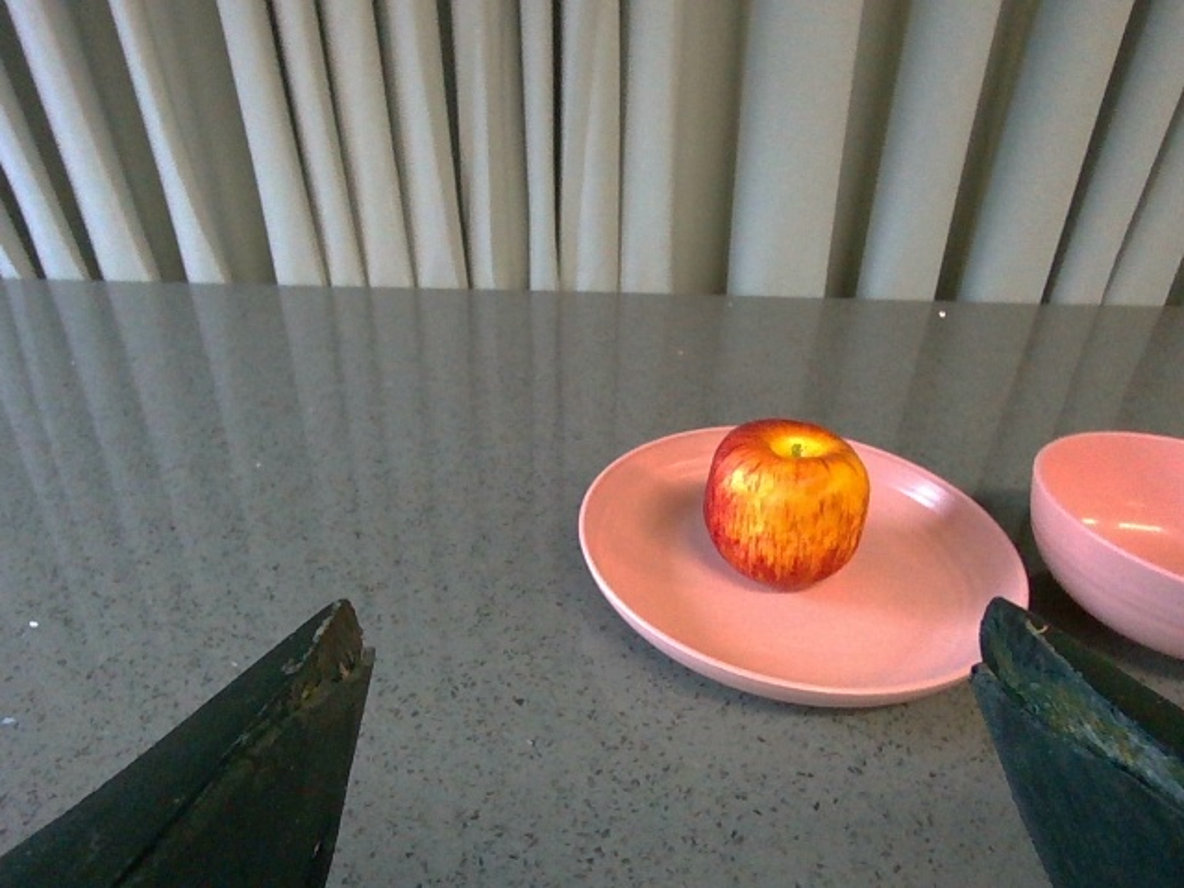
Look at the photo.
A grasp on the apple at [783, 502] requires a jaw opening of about 0.068 meters.
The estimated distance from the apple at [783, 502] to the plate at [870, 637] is 0.070 meters.
